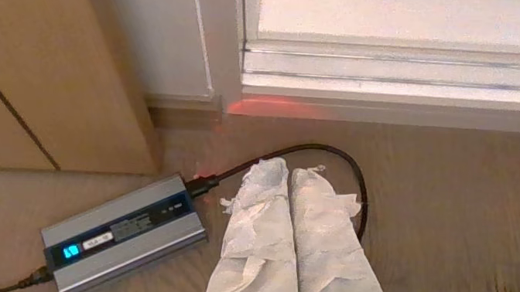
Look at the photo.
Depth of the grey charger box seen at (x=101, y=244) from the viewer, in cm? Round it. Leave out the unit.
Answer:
73
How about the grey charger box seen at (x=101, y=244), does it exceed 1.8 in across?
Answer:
Yep
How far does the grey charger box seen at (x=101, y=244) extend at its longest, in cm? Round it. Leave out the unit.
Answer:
23
